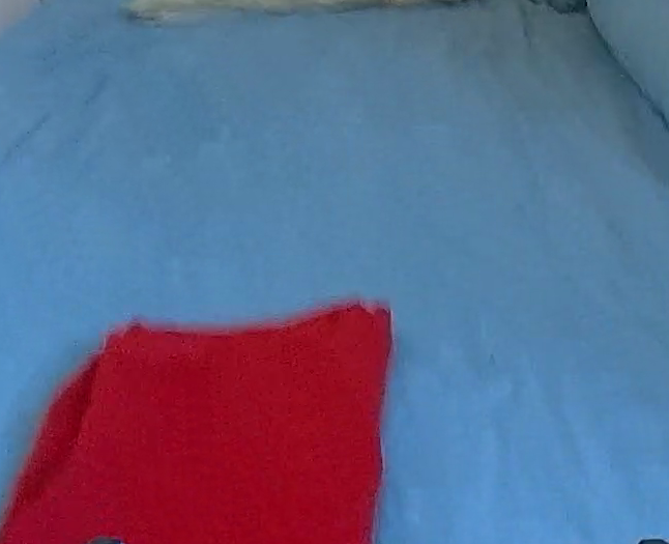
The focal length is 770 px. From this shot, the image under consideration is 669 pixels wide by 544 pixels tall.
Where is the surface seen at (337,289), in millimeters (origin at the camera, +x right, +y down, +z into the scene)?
(2, 14, 617)

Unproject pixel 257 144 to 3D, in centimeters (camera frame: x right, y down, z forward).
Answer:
(-9.1, -15.0, 89.3)

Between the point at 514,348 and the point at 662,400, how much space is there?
113mm

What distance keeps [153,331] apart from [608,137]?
1.918 feet

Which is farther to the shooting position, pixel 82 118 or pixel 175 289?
pixel 82 118

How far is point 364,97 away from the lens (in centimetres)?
101.3

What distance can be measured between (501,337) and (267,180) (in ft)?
1.146

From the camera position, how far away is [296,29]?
1311mm

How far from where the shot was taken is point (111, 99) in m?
1.065

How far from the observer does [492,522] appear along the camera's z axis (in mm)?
404

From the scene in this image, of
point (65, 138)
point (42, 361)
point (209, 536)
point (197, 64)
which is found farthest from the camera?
point (197, 64)

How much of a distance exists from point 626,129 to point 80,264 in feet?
2.109

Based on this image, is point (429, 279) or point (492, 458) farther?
point (429, 279)

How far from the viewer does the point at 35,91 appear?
3.638 ft

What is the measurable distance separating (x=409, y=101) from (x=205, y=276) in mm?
466

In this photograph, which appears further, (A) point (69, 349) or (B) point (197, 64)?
(B) point (197, 64)

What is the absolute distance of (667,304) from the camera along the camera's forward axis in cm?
57.8

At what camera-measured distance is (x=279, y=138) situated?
2.975 ft

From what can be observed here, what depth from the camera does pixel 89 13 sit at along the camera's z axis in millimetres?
1472

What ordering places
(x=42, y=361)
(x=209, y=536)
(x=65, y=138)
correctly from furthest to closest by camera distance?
(x=65, y=138) → (x=42, y=361) → (x=209, y=536)

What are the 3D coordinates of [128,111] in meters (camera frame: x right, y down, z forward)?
(-0.281, -0.225, 1.019)

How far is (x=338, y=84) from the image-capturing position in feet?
3.465

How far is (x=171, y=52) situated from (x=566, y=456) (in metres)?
1.020
